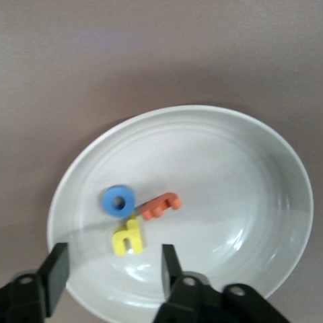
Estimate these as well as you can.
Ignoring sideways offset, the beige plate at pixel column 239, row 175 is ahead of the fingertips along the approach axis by 4 cm.
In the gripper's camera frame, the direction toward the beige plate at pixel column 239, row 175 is up.
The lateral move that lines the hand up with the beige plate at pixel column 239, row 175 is 9 cm to the right.
